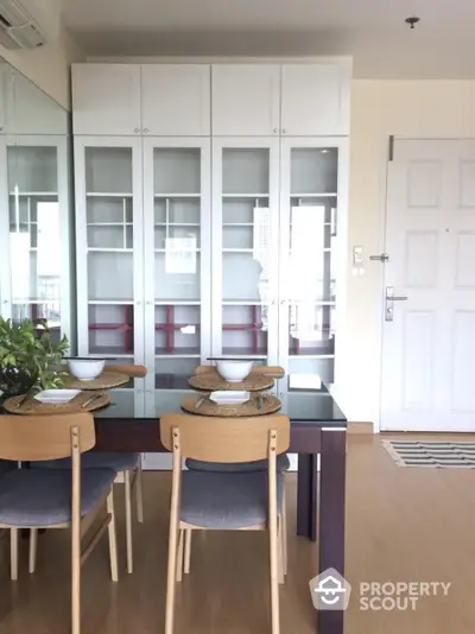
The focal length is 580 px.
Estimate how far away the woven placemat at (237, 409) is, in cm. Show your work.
Edges: (180, 406), (281, 404)
Physical span ≈ 35.1 cm
Span in pixels = √((281 - 180)² + (406 - 404)²) = 101 px
Distance = focal length · physical span / span in pixels = 580 · 35.1 / 101 = 201.6 cm
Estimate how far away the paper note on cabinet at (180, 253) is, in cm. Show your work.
Edges: (182, 236), (182, 274)
Physical span ≈ 23.4 cm
Span in pixels = 274 - 236 = 38 px
Distance = focal length · physical span / span in pixels = 580 · 23.4 / 38 = 357.2 cm
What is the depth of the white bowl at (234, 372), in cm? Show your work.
Edges: (216, 368), (251, 369)
Physical span ≈ 14.8 cm
Span in pixels = √((251 - 216)² + (369 - 368)²) = 35 px
Distance = focal length · physical span / span in pixels = 580 · 14.8 / 35 = 245.3 cm
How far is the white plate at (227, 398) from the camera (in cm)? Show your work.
Edges: (208, 397), (250, 397)
Physical span ≈ 15.1 cm
Span in pixels = 250 - 208 = 42 px
Distance = focal length · physical span / span in pixels = 580 · 15.1 / 42 = 208.5 cm
